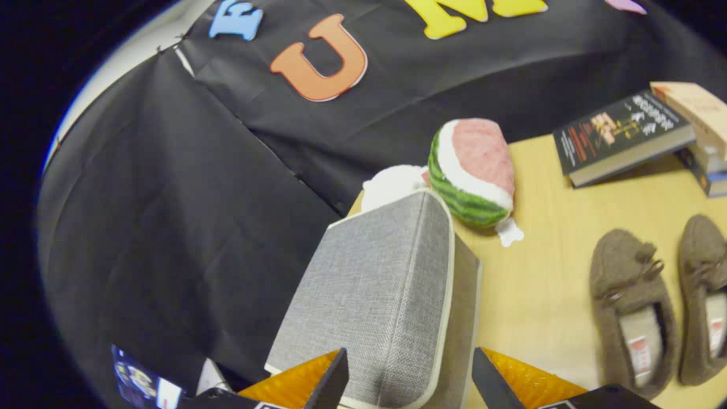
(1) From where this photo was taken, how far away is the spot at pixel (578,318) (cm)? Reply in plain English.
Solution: Close to 18.7 centimeters.
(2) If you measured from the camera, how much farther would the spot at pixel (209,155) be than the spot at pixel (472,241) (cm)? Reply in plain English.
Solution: The spot at pixel (209,155) sits 48.2 centimeters further back.
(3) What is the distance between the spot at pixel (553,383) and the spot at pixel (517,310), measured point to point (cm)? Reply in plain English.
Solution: About 24.0 centimeters.
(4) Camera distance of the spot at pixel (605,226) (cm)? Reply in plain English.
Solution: 24.2 centimeters.
